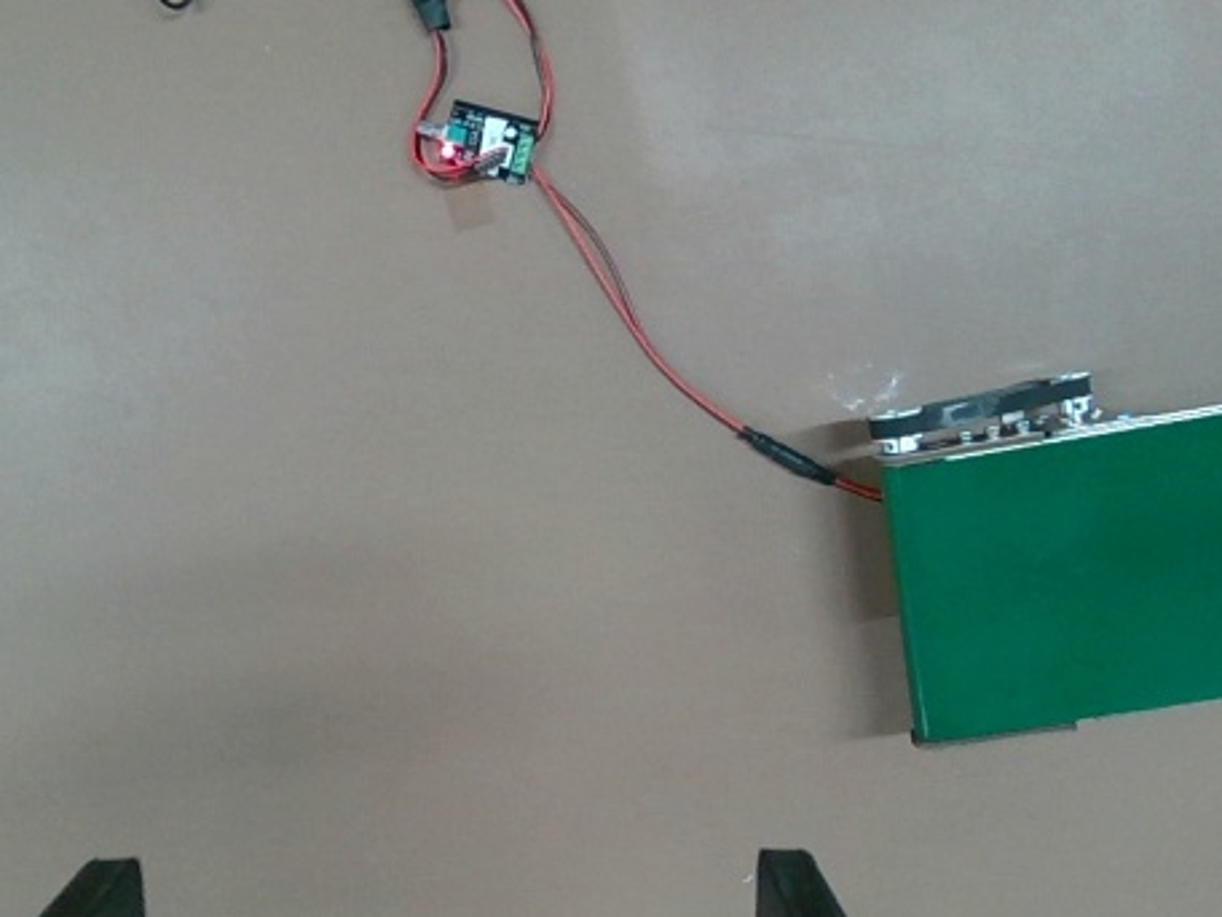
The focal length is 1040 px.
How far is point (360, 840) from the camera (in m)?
0.65
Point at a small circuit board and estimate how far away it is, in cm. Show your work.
Pixel: (475, 132)
Edge pixels: (447, 131), (532, 154)
Size in pixels = √((532 - 447)² + (154 - 131)²) = 88 px
Physical size ≈ 4.9 cm
Depth = focal length × physical size / size in pixels = 1040 × 4.9 / 88 = 57.9 cm
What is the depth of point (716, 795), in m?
0.63
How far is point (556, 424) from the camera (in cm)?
60.1
